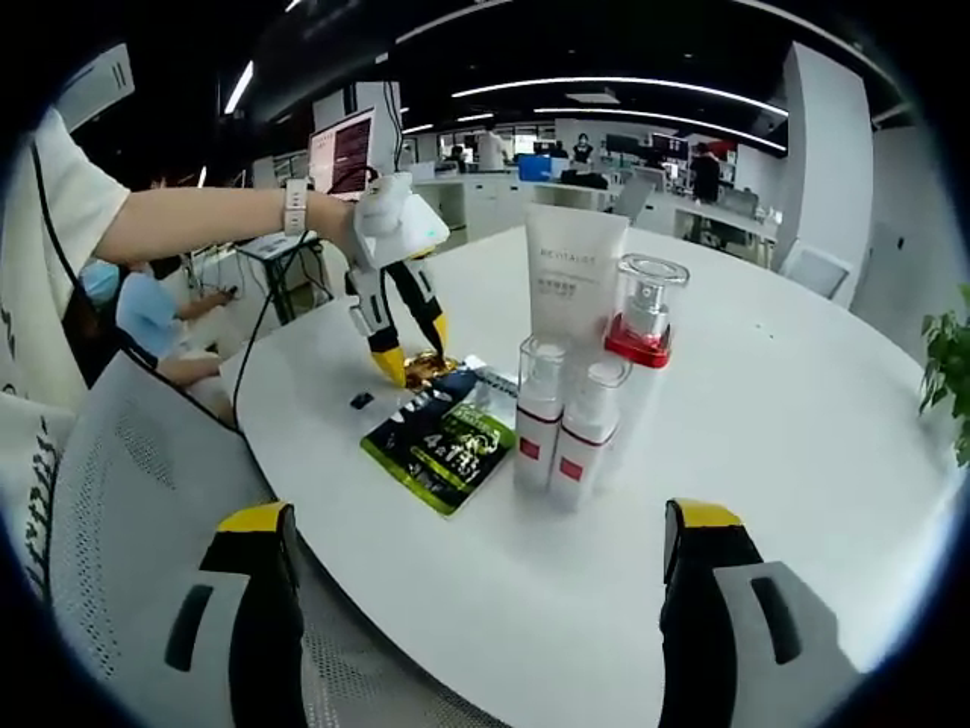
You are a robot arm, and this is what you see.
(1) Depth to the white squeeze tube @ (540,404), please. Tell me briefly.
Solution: 17.4 cm.
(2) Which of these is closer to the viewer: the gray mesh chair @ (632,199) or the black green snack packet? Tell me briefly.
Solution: The black green snack packet, it seems.
